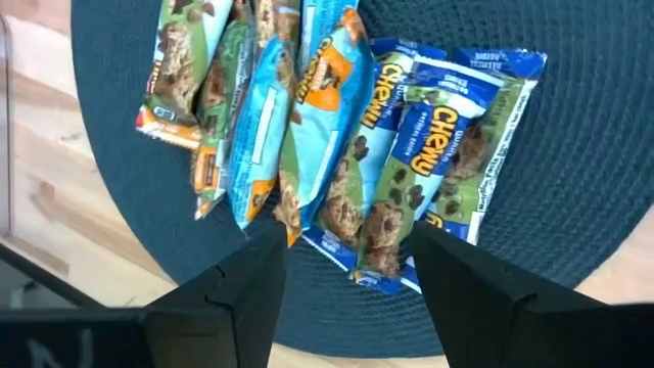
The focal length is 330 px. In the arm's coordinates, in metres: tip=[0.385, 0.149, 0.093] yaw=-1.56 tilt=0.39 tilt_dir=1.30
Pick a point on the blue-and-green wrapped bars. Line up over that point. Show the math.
Blue-and-green wrapped bars: pixel (429, 153)
Where the gripper would land: (394, 186)
Offset right in the picture ~ 0.015 m
Offset up in the picture ~ 0.018 m
Picture right, in the arm's axes = (cos(yaw), sin(yaw)) = (cos(-1.56), sin(-1.56)) = (0.011, -1.000)
Picture up, in the arm's axes = (-sin(yaw), cos(yaw)) = (1.000, 0.011)
Move = offset right * picture right + offset up * picture up = 0.015 * (0.011, -1.000) + 0.018 * (1.000, 0.011) = (0.018, -0.015) m
Target = tip + move = (0.385, 0.149) + (0.018, -0.015) = (0.403, 0.134) m
Length of the move = sqrt(0.018**2 + (-0.015)**2) = 0.023 m
Lined up before moving (within 0.02 m)? 0.023 >= 0.02, so no
